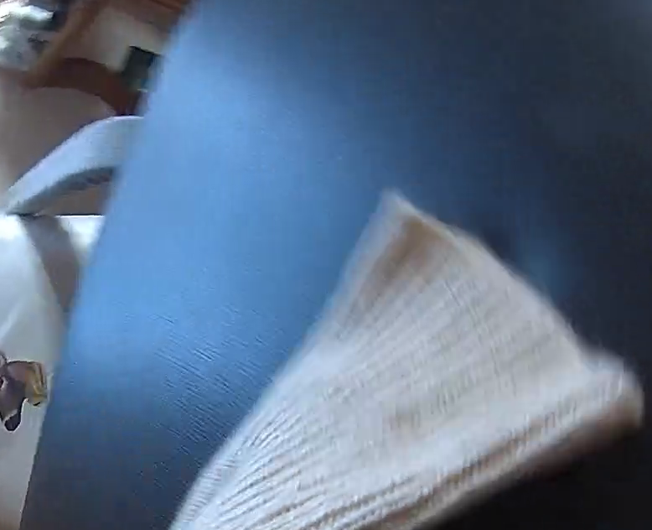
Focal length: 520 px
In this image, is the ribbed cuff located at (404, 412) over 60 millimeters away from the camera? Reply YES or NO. YES.
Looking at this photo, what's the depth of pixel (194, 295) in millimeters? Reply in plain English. It's roughly 197 millimeters from the lens.
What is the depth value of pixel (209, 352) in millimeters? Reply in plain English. About 178 millimeters from the camera.
